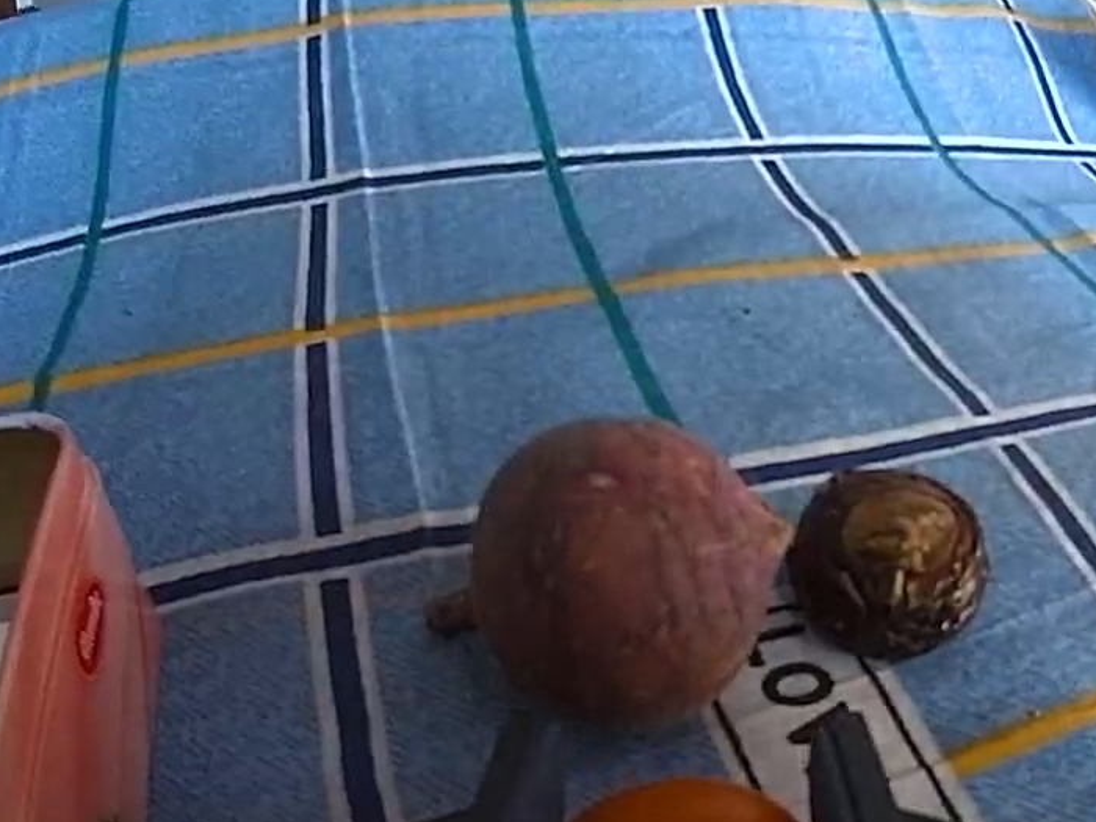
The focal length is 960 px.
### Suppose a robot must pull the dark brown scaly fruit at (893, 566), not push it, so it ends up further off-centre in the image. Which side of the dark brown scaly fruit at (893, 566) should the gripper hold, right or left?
Right.

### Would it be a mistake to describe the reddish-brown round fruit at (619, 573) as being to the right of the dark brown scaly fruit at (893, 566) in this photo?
Yes.

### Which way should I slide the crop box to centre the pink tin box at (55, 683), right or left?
Left.

